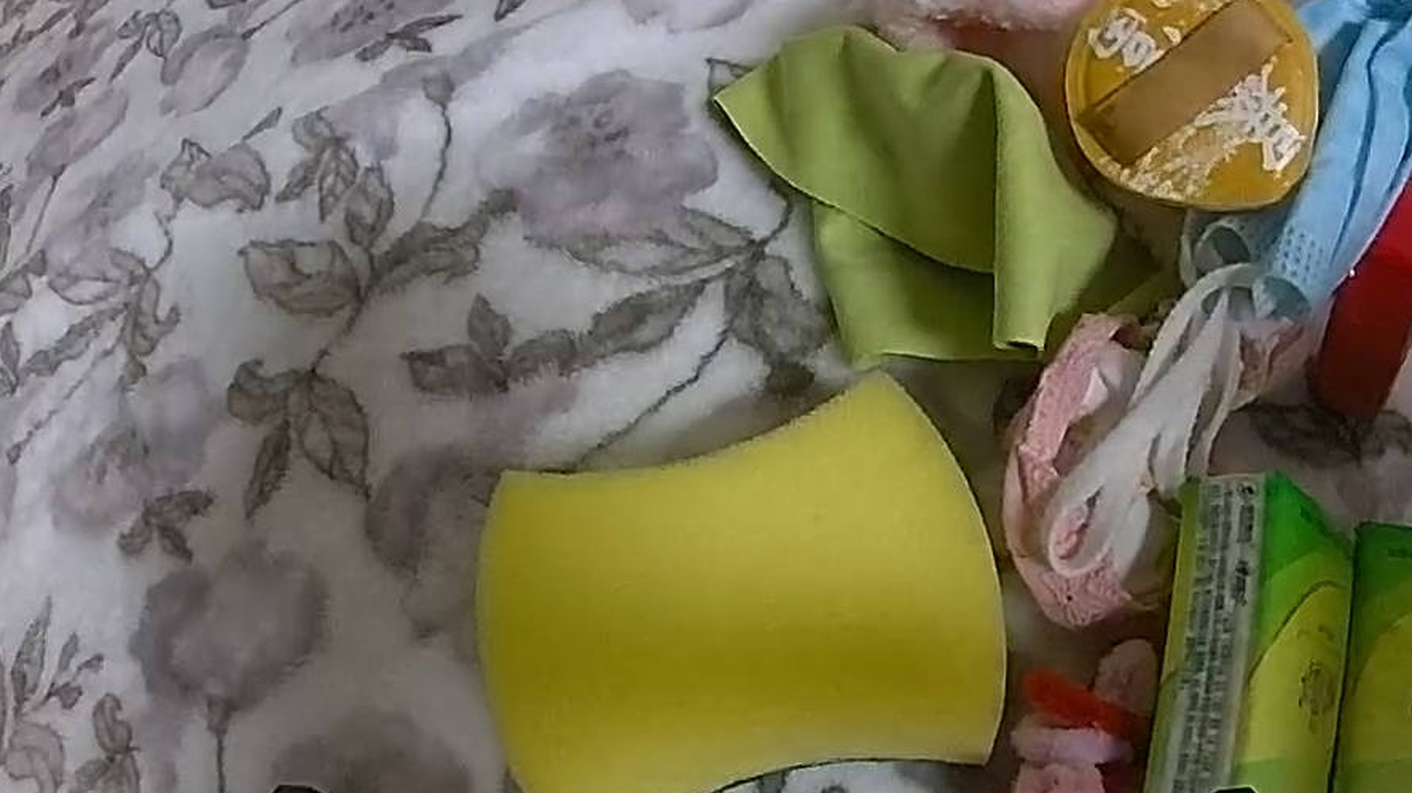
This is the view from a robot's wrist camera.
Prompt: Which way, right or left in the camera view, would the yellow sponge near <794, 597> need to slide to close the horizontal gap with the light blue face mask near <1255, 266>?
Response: Right.

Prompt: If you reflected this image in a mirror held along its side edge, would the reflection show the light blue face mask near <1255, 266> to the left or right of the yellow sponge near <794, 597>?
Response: Left.

